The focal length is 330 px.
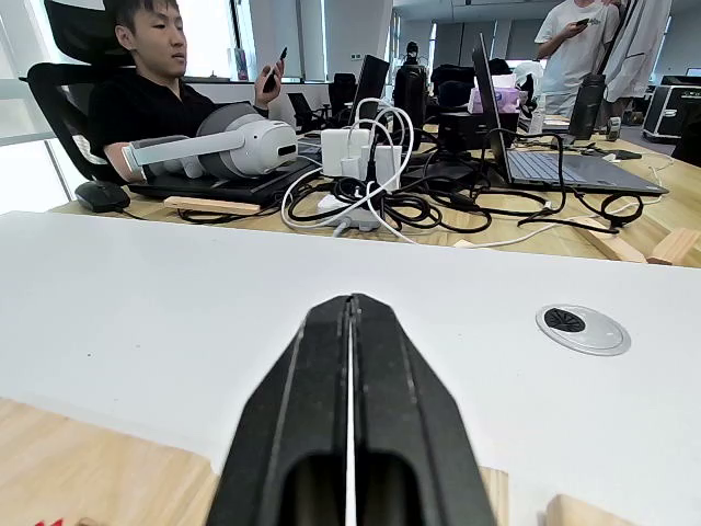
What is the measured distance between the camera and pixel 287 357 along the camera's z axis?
0.228 ft

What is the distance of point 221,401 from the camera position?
0.189 metres

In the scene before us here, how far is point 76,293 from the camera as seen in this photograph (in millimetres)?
295

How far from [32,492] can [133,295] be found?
194 mm

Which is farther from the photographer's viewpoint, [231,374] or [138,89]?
[138,89]

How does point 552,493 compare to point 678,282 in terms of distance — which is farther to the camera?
point 678,282

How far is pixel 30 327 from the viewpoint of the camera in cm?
25.3

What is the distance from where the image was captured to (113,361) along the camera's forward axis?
21.9 centimetres

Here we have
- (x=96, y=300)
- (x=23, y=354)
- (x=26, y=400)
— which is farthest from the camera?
(x=96, y=300)

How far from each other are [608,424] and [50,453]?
0.858ft

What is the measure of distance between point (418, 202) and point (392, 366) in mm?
370

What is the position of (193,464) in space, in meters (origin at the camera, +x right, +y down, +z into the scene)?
(-0.063, 0.073, 0.134)

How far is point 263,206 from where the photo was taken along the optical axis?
1.680 feet

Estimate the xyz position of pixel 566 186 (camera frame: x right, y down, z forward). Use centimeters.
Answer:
(37.0, -16.2, 56.9)

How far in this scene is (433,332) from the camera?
23.8 cm

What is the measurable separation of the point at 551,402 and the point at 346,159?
16.29 inches

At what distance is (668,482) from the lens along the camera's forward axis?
145 mm

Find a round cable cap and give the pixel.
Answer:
(583, 328)
